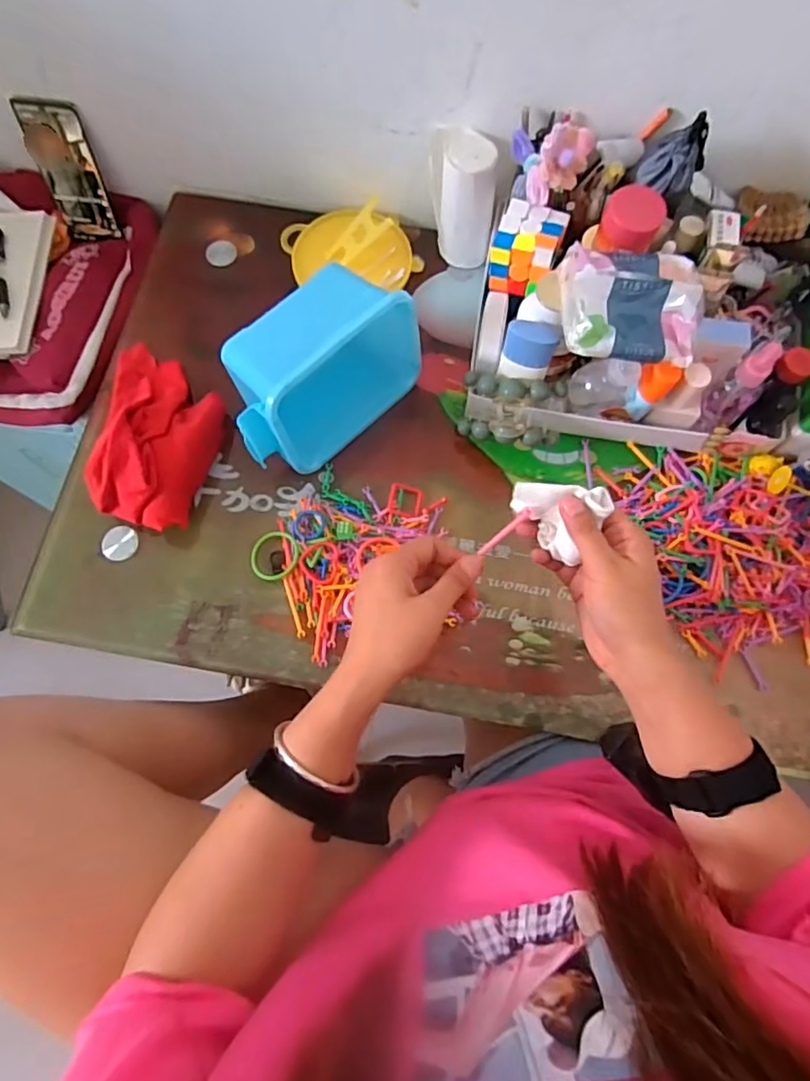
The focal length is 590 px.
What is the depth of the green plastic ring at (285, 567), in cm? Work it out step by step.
Edges: (276, 530), (276, 582)
Real span across the line of sight ≈ 5.0 cm
Span in the image = 582 - 530 = 52 px
Depth = focal length × real span / span in the image = 590 × 5.0 / 52 = 56.7 cm
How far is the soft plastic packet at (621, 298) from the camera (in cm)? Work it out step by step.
Edges: (559, 306), (702, 306)
Real span across the line of sight ≈ 11.8 cm
Span in the image = 702 - 559 = 143 px
Depth = focal length × real span / span in the image = 590 × 11.8 / 143 = 48.7 cm
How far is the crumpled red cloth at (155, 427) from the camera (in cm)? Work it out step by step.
Edges: (177, 361), (128, 524)
Real span across the line of sight ≈ 16.7 cm
Span in the image = √((177 - 128)² + (524 - 361)²) = 170 px
Depth = focal length × real span / span in the image = 590 × 16.7 / 170 = 58.0 cm
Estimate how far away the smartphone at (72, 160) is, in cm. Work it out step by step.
Edges: (40, 98), (92, 239)
Real span across the line of sight ≈ 17.6 cm
Span in the image = √((92 - 40)² + (239 - 98)²) = 150 px
Depth = focal length × real span / span in the image = 590 × 17.6 / 150 = 69.2 cm
